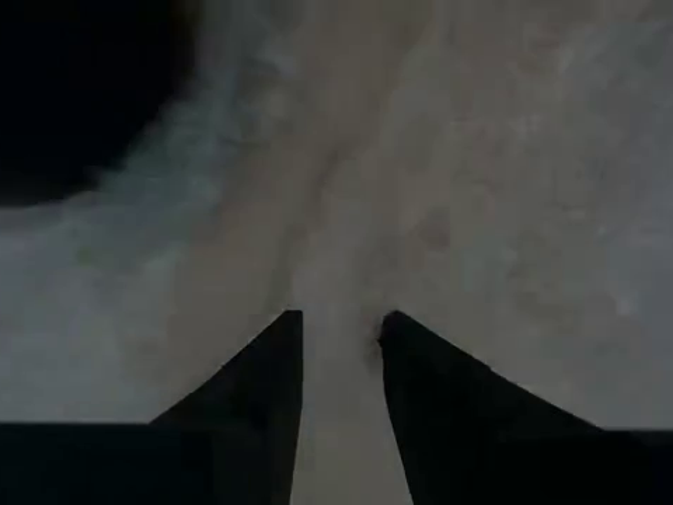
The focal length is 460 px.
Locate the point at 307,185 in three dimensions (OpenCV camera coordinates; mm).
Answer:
(-10, -23, 156)

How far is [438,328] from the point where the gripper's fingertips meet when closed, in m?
0.052

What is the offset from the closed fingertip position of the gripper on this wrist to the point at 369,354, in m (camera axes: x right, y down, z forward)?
(0.010, 0.015, 0.042)

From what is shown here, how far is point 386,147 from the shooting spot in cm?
15.4

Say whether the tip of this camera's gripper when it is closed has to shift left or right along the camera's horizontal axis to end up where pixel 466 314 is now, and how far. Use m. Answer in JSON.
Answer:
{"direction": "right", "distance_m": 0.041}

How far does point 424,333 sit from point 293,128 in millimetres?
94

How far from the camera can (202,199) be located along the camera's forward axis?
0.159 m

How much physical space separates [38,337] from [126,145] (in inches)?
3.21

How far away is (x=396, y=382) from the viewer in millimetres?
92

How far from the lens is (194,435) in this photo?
0.109 feet

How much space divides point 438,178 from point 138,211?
0.351 ft

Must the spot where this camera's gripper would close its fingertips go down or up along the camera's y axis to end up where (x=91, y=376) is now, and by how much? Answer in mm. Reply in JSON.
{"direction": "down", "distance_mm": 27}

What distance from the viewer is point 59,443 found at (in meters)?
0.031

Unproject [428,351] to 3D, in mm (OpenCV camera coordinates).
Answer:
(16, 18, 82)

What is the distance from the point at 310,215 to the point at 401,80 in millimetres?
54

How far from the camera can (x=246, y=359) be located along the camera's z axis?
75 mm

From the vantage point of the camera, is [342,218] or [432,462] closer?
[432,462]

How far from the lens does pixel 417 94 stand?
154 millimetres

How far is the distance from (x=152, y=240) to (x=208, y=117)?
49 mm

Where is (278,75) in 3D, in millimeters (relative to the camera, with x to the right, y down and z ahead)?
(-21, -63, 159)

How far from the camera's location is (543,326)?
14.7cm

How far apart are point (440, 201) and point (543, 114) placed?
4.2cm

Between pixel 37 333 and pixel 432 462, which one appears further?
pixel 37 333

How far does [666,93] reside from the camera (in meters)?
0.146

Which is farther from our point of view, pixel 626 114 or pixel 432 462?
pixel 626 114
